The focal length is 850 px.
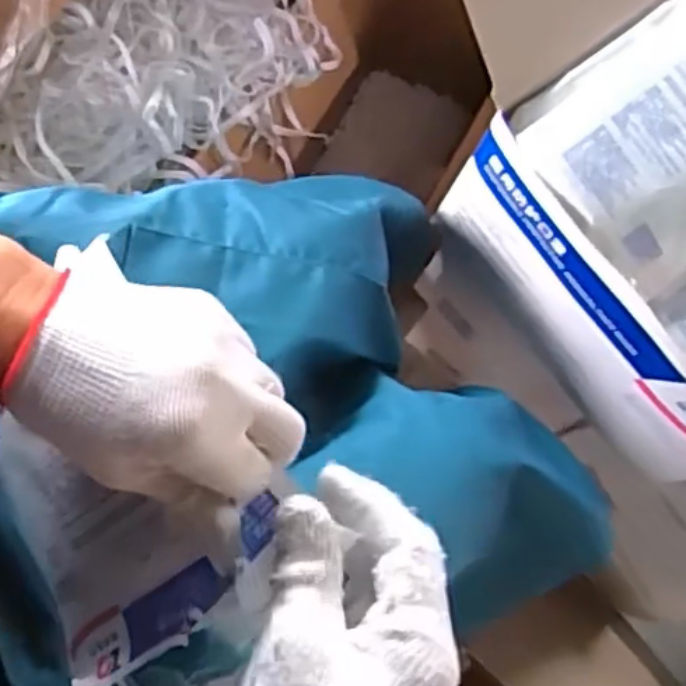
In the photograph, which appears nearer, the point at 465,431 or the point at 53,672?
the point at 53,672

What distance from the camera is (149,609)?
0.378 metres

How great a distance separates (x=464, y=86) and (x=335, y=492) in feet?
2.595

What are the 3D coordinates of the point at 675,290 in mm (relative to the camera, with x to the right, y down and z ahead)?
(200, -32, 528)

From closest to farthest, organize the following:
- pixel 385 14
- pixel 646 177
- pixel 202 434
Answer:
pixel 202 434 < pixel 646 177 < pixel 385 14

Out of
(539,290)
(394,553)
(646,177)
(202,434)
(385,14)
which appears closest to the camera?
(202,434)

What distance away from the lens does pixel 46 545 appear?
39.1cm

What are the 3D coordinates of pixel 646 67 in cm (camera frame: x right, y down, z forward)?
(18.0, -16.5, 51.6)

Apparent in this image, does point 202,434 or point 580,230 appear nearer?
point 202,434

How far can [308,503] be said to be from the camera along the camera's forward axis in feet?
1.110

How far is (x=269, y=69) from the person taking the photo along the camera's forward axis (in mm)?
680

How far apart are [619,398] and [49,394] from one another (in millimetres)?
389

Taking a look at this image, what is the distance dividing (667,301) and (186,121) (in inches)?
14.87

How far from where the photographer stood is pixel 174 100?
654mm

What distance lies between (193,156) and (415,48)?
0.443 meters

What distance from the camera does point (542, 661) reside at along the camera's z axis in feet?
2.626

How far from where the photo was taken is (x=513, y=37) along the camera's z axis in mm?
500

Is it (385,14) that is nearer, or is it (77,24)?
(77,24)

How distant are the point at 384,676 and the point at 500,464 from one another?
0.214m

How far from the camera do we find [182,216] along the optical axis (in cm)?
50.2

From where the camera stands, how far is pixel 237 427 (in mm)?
326

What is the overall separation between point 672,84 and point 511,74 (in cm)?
9.5

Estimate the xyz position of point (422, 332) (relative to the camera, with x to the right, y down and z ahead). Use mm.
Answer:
(86, -12, 951)
